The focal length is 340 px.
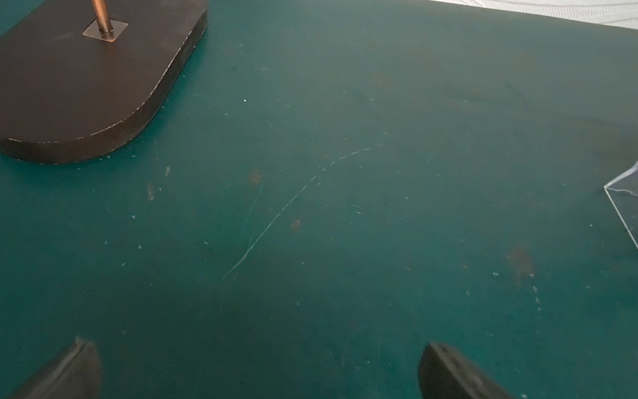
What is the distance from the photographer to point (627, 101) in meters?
0.337

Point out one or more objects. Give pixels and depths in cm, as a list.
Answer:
- mat (331,129): 23.8 cm

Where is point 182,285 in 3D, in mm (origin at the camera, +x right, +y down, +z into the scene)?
(-67, 39, 159)

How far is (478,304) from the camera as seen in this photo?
7.72 inches

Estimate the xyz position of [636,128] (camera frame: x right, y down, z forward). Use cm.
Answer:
(24.7, -5.5, 31.6)

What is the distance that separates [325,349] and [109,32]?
0.230m

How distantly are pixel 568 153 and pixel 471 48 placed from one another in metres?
0.120

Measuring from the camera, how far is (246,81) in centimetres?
24.5

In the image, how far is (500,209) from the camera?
0.235 metres

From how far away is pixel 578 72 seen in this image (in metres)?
0.348

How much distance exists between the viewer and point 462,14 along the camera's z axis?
1.218 feet

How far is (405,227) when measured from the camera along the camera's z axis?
21.0 cm

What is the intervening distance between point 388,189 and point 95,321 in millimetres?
173

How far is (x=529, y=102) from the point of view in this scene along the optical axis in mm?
307

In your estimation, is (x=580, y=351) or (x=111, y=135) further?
(x=580, y=351)

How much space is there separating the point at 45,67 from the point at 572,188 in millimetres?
350

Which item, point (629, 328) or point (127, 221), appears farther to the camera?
point (629, 328)

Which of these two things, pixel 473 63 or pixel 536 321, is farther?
pixel 473 63
